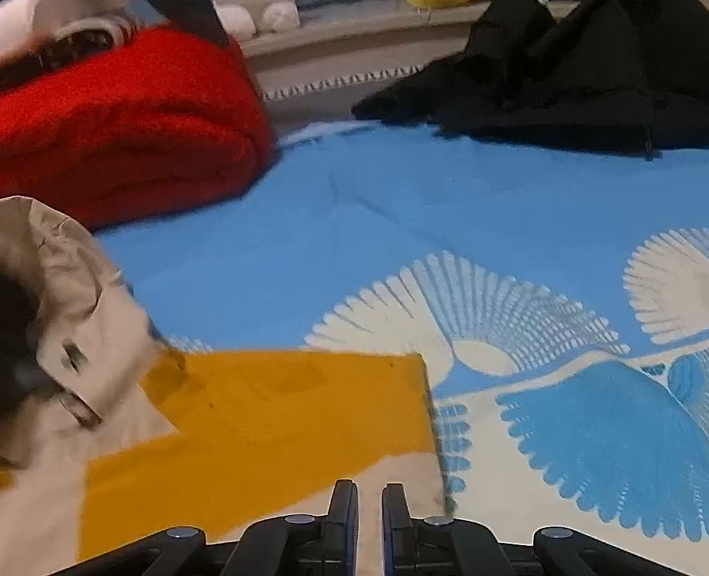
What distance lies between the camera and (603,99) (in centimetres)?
66.0

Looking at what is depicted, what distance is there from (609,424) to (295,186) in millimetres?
508

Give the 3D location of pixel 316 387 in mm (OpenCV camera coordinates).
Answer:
(-27, 71, 378)

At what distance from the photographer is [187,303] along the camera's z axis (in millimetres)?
537

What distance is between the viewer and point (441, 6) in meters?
1.066

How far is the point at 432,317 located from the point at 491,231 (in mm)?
148

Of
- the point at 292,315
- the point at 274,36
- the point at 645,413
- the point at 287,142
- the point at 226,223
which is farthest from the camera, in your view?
the point at 274,36

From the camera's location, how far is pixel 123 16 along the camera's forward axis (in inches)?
29.11

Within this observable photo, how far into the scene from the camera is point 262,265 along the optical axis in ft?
1.859

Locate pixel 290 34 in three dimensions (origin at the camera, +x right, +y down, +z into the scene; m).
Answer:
(-0.141, -0.564, 1.088)

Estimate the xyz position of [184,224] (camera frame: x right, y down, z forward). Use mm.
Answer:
(-227, -89, 696)

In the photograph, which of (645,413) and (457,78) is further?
(457,78)

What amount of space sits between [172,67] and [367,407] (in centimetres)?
57.6

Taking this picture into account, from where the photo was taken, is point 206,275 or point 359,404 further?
point 206,275

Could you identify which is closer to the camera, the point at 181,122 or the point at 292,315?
the point at 292,315

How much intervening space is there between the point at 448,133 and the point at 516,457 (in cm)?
58.4

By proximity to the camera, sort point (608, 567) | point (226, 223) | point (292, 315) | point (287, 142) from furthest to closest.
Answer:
point (287, 142) > point (226, 223) > point (292, 315) > point (608, 567)

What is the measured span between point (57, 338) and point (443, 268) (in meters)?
0.353

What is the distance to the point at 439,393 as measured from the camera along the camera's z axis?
1.241 ft

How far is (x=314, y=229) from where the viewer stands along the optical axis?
603 millimetres

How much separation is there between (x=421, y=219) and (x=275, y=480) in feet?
1.187

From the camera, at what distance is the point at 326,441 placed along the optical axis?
0.316 metres

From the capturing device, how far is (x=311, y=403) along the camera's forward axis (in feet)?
1.183
